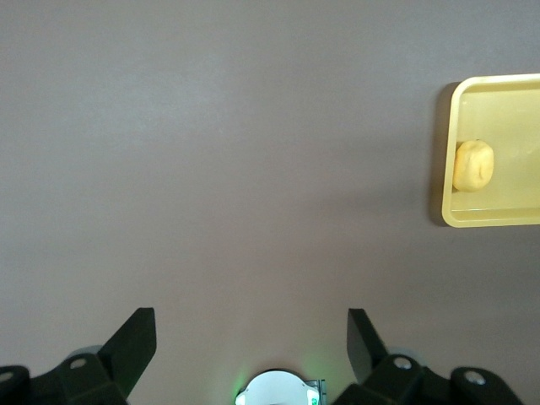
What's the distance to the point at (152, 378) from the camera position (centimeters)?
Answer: 72.4 centimeters
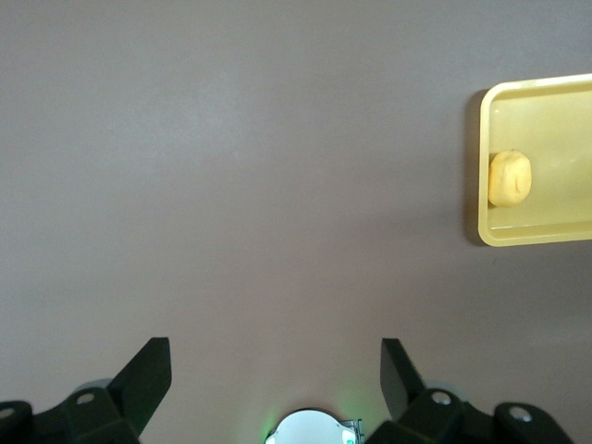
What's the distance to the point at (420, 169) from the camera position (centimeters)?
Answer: 60.3 centimeters
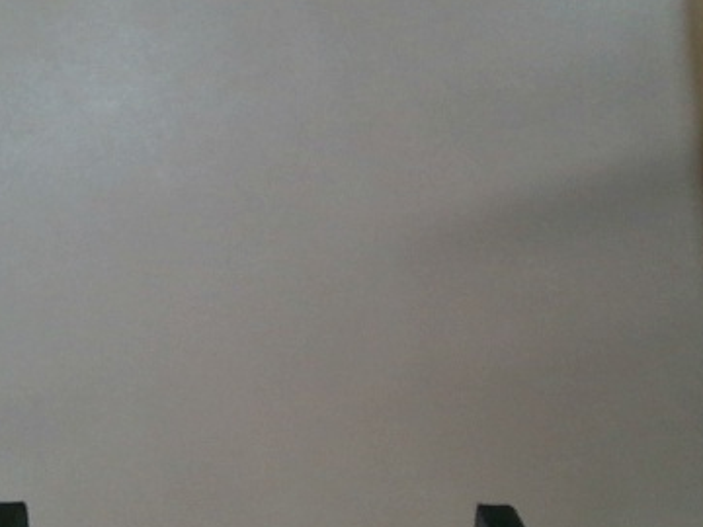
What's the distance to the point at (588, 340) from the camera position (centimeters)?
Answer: 57.3 centimeters
